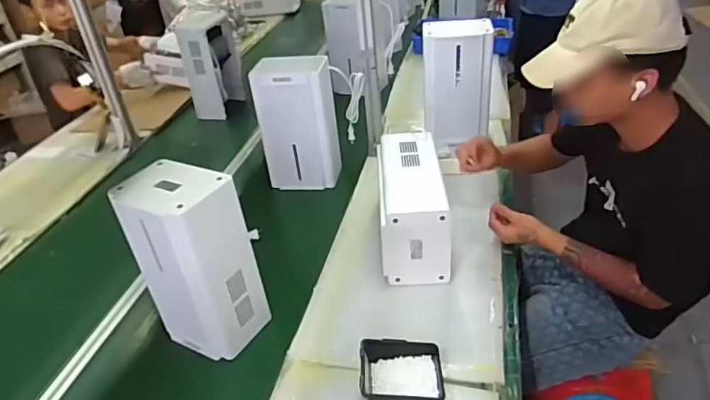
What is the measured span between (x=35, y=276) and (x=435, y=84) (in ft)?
4.042

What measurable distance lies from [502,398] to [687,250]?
1.857ft

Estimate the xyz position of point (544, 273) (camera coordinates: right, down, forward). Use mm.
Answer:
(462, 179, 1301)

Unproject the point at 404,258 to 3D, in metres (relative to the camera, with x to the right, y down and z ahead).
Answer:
(0.105, 0.123, 1.124)

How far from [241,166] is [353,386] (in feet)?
3.171

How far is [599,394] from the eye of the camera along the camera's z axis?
50.04 inches

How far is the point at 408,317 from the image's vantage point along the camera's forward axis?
1085mm

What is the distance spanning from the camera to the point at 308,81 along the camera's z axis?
1382 mm

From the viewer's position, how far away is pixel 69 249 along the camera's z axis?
1532 millimetres

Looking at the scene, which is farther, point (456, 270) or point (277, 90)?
point (277, 90)

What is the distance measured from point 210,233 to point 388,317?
0.400m

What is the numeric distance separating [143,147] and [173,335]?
95.3 cm

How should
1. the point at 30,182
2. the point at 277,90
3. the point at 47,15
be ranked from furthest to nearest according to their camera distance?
the point at 47,15, the point at 30,182, the point at 277,90

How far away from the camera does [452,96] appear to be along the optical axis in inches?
61.29

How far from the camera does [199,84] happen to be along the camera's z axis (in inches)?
77.64

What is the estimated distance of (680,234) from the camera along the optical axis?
1.144m

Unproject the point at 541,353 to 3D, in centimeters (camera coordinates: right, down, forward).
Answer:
(42.6, 35.2, 122.4)

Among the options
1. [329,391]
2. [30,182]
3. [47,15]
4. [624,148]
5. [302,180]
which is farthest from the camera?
[47,15]

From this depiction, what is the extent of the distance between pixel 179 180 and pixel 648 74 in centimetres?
82.5

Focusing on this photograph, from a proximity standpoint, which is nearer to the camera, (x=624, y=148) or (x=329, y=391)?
(x=329, y=391)

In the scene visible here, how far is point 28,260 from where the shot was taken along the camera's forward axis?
56.45 inches

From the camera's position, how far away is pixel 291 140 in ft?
4.827
